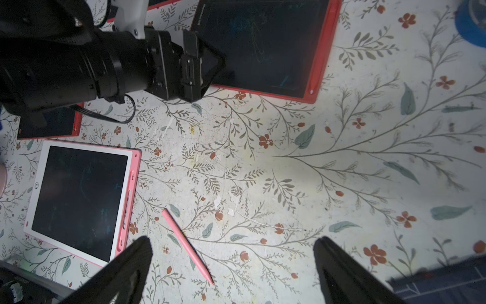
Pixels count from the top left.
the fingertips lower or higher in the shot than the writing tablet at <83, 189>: lower
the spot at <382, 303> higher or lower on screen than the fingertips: lower
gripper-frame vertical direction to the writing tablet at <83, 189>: down
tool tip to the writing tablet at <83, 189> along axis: 19.1 cm
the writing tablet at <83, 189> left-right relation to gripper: left
